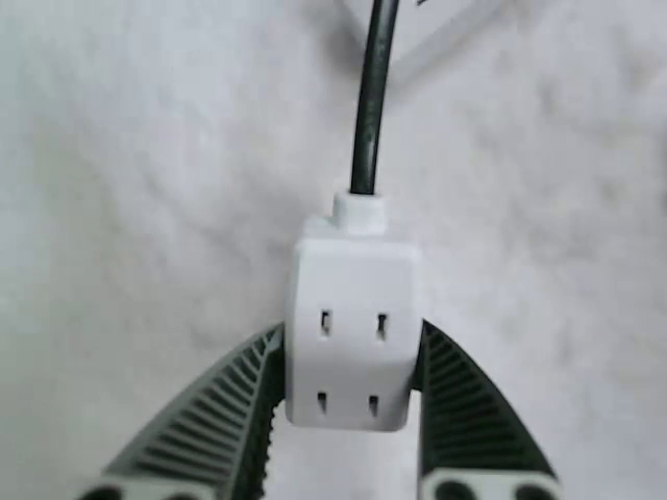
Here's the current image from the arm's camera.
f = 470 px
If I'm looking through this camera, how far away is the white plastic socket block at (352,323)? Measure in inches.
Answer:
3.9 inches
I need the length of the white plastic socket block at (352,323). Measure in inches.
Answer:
2.1 inches
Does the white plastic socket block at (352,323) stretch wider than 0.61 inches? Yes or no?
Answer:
Yes
